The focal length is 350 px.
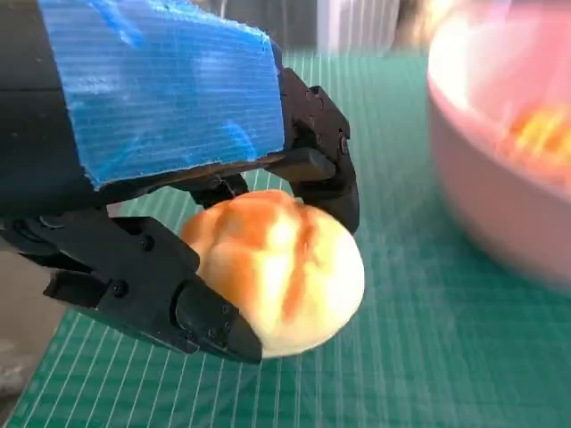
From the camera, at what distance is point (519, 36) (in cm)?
22.3

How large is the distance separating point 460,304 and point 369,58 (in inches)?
11.02

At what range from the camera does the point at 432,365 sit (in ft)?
0.518

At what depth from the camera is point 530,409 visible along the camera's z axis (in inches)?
5.63

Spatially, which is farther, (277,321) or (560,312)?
(560,312)

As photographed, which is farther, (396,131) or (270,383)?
(396,131)

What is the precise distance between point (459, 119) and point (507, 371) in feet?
0.371

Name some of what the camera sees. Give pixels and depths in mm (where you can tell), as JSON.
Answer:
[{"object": "bowl", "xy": [500, 178], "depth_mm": 137}, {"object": "bun", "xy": [281, 272]}, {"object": "mat", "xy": [402, 357], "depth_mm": 161}]

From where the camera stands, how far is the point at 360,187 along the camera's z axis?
0.776ft

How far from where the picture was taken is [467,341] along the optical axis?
0.164 meters

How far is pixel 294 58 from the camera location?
0.376 meters

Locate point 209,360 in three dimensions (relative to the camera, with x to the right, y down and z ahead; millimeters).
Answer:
(-36, 69, 166)

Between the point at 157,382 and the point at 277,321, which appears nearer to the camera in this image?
the point at 277,321

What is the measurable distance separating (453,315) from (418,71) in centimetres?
25.4

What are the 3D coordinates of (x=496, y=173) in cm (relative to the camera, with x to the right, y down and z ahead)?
(8.4, -1.7, 13.7)

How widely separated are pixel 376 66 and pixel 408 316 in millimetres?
268

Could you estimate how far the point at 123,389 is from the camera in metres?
0.160

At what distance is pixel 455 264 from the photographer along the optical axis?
0.192m
